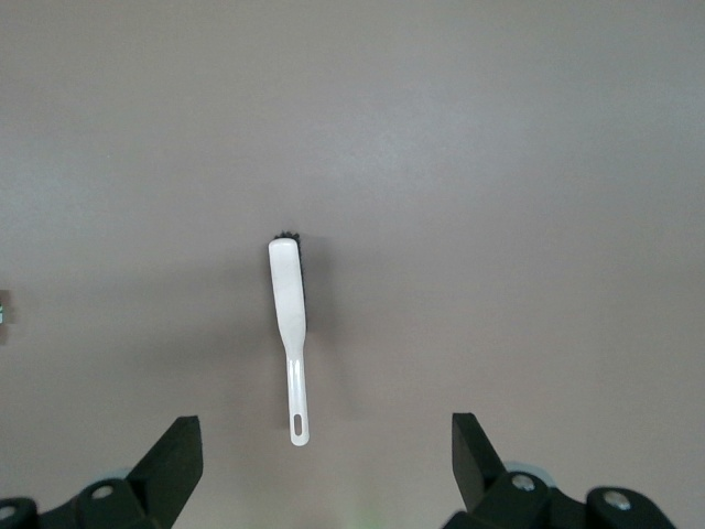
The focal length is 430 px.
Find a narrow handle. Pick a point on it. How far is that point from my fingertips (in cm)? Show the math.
Where the fingertips would meet: pixel (327, 421), depth ≈ 16.4 cm
Narrow handle: pixel (294, 366), depth ≈ 59.9 cm
Forward = object depth − fingertip depth = 59.9 − 16.4 = 43.5 cm
Right of the fingertips ≈ -7.4 cm
Down from the fingertips ≈ 8.1 cm
Distance = √(forward² + right² + down²) = √(43.5² + (-7.4)² + 8.1²) = 44.9 cm
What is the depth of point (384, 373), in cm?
64.1
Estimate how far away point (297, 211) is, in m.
0.60
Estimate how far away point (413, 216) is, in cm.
60.3
